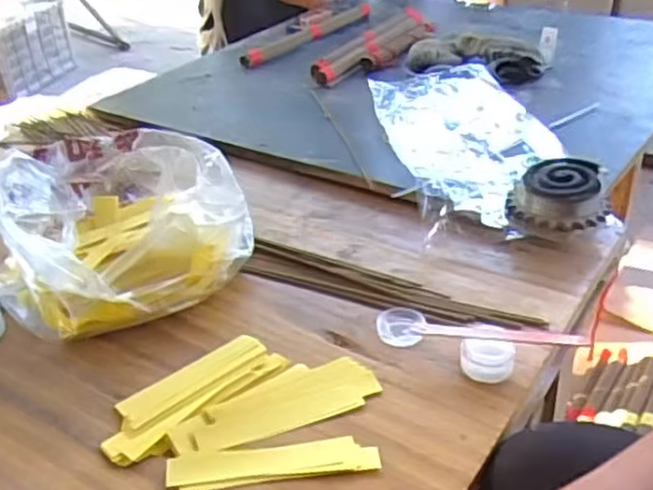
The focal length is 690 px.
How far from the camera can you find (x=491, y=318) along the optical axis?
54.5cm

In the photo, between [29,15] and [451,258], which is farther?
[29,15]

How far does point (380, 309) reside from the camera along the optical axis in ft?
1.839

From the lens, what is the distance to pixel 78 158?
0.677 meters

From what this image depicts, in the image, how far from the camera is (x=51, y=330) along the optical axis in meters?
0.548

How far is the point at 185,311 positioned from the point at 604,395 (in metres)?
0.670

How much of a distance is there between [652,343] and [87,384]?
35.69 inches

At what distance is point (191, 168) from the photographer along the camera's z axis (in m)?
0.655

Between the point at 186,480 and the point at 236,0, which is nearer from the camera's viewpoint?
the point at 186,480

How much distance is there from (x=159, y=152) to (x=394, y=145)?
256mm

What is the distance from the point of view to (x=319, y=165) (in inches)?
29.80

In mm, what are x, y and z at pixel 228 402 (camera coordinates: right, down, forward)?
(-68, 109, 477)

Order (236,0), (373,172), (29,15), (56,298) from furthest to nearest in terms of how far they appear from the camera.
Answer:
(29,15)
(236,0)
(373,172)
(56,298)

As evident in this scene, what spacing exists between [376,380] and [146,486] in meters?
0.172

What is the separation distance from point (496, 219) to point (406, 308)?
13.8cm

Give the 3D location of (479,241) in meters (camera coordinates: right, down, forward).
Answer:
(0.138, -0.003, 0.628)

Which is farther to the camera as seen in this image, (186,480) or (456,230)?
(456,230)

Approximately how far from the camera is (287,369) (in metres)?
0.507

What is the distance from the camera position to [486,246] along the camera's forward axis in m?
0.625

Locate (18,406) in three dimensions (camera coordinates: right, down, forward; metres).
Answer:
(-0.221, 0.116, 0.491)

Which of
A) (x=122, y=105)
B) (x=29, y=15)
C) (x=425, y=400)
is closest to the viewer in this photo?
(x=425, y=400)

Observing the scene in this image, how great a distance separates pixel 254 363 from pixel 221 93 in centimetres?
55.8

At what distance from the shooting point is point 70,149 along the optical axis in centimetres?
67.3
